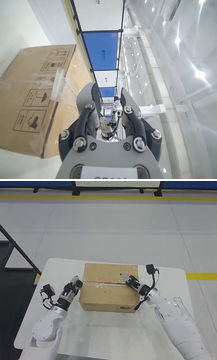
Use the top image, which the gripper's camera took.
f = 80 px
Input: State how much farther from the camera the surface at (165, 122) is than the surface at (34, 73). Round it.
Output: 23 ft
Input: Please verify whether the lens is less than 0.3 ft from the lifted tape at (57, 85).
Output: no
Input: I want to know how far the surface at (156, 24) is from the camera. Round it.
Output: 29 ft
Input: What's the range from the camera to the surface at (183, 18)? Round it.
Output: 19 ft
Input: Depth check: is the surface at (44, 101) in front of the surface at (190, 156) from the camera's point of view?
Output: yes
